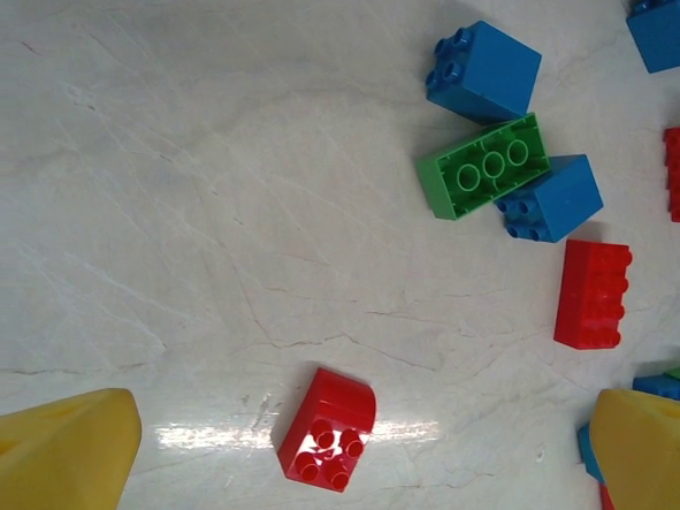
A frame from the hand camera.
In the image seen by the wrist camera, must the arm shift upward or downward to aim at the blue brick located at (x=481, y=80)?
Up
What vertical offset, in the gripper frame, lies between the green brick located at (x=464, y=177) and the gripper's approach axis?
Up: 0.1 inches
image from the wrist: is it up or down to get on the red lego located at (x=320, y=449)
Down
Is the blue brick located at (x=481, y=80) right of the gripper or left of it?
Right
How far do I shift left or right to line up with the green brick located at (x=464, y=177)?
Right: 2.0 inches
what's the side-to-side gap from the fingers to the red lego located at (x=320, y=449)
Left: 0.8 inches
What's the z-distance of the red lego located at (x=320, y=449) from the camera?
8.1 inches
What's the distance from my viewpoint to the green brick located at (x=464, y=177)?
8.9 inches
